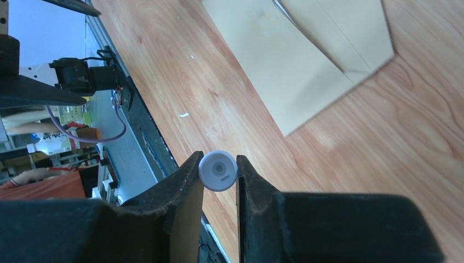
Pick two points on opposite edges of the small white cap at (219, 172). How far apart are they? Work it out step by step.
Actual size ≈ 2.1 cm
Opposite edges: (209, 152), (227, 188)
Apparent size = √((227 − 209)² + (188 − 152)²) = 40 px
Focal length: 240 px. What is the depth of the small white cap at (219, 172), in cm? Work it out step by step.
Distance from the camera = focal length × actual size / apparent size = 240 × 2.1 / 40 = 12.6 cm
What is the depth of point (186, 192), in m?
0.088
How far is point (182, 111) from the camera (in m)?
0.426
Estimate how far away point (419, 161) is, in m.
0.177
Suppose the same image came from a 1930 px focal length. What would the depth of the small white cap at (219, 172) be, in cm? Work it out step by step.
Distance from the camera = focal length × actual size / apparent size = 1930 × 2.1 / 40 = 101.3 cm
